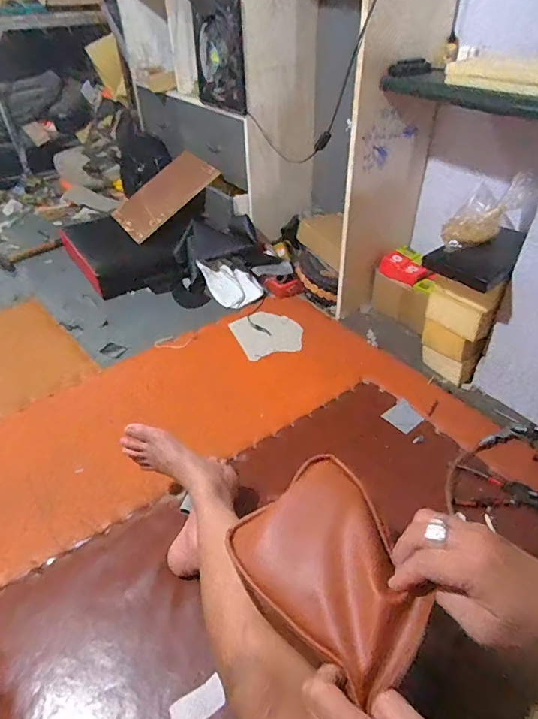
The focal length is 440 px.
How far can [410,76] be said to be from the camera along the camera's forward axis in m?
0.951

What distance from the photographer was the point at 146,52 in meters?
1.787

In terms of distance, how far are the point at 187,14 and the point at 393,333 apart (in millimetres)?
1178

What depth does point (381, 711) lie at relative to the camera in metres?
0.332

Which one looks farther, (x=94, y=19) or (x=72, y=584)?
(x=94, y=19)

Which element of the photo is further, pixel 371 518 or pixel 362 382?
pixel 362 382

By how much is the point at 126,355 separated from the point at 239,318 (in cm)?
36.1

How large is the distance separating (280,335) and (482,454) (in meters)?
0.640

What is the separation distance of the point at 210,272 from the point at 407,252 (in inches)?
25.56

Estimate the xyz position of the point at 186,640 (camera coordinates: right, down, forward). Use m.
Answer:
(-0.138, 0.470, 0.735)

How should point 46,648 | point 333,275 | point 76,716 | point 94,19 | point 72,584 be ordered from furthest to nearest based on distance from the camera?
point 94,19, point 333,275, point 72,584, point 46,648, point 76,716

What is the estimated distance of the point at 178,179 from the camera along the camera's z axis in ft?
5.375

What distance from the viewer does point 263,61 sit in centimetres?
130.0

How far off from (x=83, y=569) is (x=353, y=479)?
634mm

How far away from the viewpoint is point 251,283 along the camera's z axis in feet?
4.918

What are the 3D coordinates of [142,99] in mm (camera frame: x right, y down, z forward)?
(-550, -1134, 1929)

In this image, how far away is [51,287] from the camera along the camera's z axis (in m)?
1.539

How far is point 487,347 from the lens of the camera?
106.1 centimetres

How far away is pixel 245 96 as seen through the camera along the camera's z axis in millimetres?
1333

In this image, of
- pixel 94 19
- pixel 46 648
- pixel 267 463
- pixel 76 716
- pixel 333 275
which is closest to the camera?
pixel 76 716

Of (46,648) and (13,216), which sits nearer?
(46,648)

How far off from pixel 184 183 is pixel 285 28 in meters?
0.587

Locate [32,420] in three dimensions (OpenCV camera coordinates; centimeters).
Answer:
(-58.5, 15.1, 109.3)
